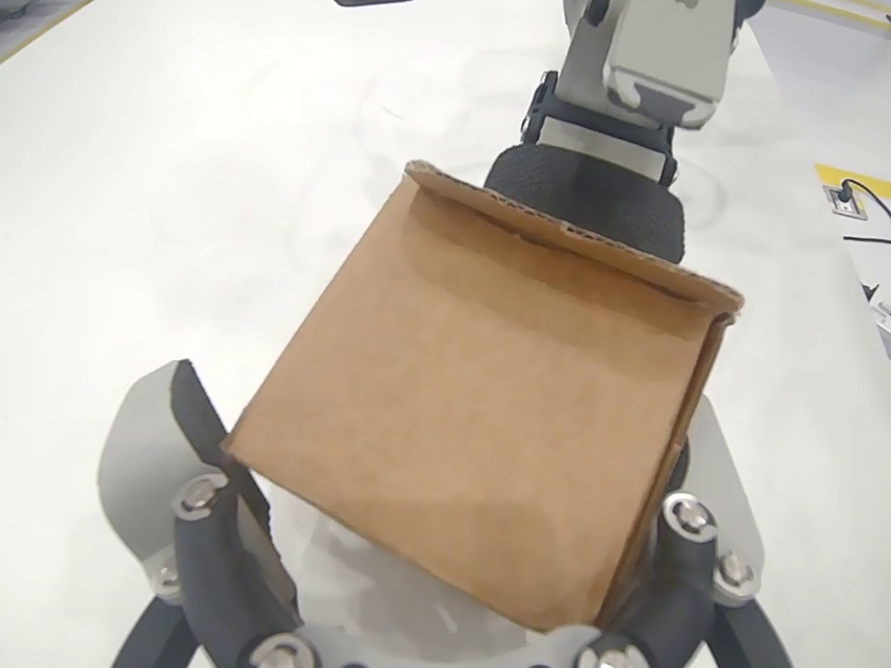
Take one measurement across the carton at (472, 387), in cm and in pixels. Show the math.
Actual span ≈ 8.6 cm
Edges: (307, 315), (667, 474)
Span in pixels = √((667 − 307)² + (474 − 315)²) = 394 px
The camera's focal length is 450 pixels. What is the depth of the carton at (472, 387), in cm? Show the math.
Distance from the camera = focal length × actual span ÷ span in pixels = 450 × 8.6 ÷ 394 = 9.8 cm
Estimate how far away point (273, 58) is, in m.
0.313
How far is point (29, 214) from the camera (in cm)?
22.0
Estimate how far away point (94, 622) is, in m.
0.134
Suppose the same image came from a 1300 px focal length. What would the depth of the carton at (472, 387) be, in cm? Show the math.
Distance from the camera = focal length × actual span ÷ span in pixels = 1300 × 8.6 ÷ 394 = 28.4 cm
